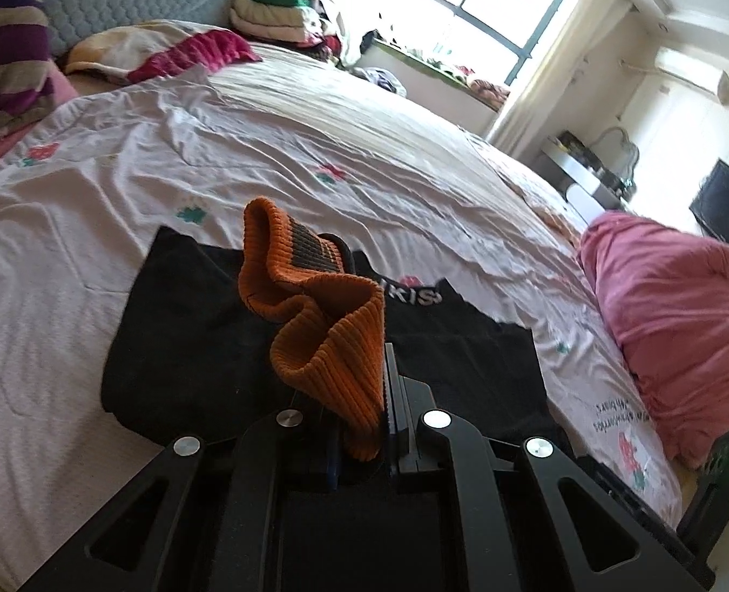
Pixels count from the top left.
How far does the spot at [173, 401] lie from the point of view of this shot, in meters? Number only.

0.169

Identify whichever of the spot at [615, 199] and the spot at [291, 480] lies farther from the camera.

spot at [615, 199]

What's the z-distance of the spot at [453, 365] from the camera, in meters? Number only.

0.352

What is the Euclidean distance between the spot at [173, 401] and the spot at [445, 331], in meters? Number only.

0.309

